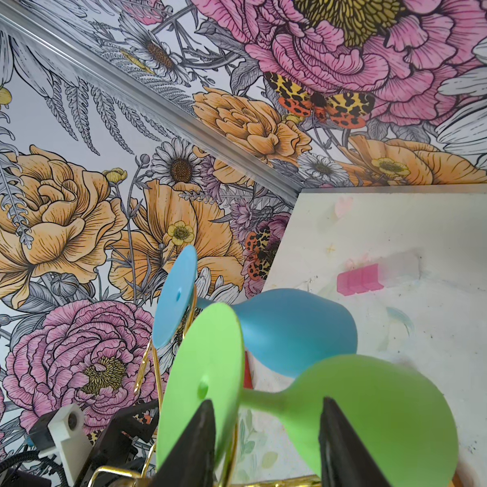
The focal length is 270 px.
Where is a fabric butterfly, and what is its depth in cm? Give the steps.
Location: (343, 107)
Edge pixels: (278, 93), (369, 113)
Size in pixels = √((369 − 278)² + (113 − 93)²) = 93 px
Real size ≈ 13.9 cm
Depth = focal length × real size / size in pixels = 270 × 13.9 / 93 = 40.4 cm
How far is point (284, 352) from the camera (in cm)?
24.3
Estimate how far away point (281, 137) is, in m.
0.551
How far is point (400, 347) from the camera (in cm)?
39.6
